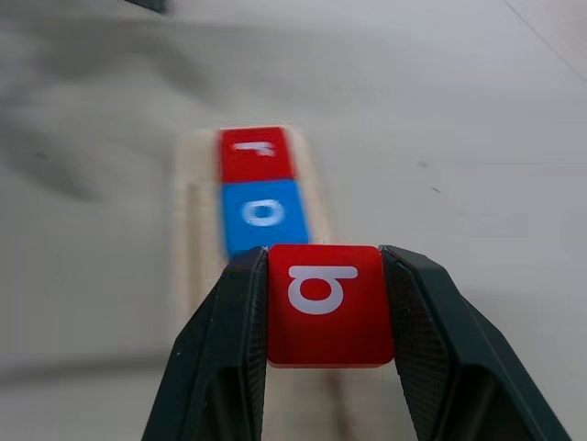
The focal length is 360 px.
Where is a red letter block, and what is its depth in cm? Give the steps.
Pixel: (328, 308)
Endpoints: (330, 245), (330, 367)
Apparent size = 367 - 245 = 122 px
Real size ≈ 2.9 cm
Depth = focal length * real size / apparent size = 360 * 2.9 / 122 = 8.6 cm
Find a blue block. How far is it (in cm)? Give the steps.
Pixel: (261, 210)
Endpoints: (224, 221), (302, 207)
Apparent size = sqrt((302 - 224)^2 + (221 - 207)^2) = 79 px
Real size ≈ 3.1 cm
Depth = focal length * real size / apparent size = 360 * 3.1 / 79 = 14.1 cm
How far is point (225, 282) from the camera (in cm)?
7.7
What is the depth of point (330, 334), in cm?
8.5
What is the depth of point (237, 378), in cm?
5.8
